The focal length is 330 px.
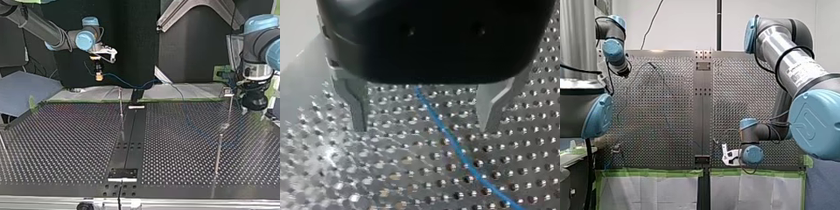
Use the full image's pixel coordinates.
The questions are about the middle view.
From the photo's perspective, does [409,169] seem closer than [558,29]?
Yes

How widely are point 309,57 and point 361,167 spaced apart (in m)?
0.15

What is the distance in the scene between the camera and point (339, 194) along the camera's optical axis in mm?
306

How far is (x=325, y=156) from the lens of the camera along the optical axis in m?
0.32

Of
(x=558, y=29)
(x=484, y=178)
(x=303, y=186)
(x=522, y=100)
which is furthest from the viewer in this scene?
(x=558, y=29)

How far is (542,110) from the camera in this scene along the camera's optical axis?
14.51 inches

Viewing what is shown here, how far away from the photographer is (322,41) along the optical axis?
383mm

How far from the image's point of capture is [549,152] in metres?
0.35

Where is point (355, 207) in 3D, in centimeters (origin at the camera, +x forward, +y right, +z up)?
(30.3, -6.1, -9.7)

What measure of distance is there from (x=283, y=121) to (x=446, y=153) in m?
0.17

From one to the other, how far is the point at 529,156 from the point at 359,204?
18.0cm

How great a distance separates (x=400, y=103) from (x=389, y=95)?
16 millimetres

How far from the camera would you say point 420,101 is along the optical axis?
360 mm

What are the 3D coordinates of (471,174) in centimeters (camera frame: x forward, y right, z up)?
(32.8, 5.1, -6.9)

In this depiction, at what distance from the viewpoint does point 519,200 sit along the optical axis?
32.2 centimetres

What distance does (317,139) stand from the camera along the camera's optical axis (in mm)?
328

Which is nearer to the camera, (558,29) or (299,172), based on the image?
(299,172)
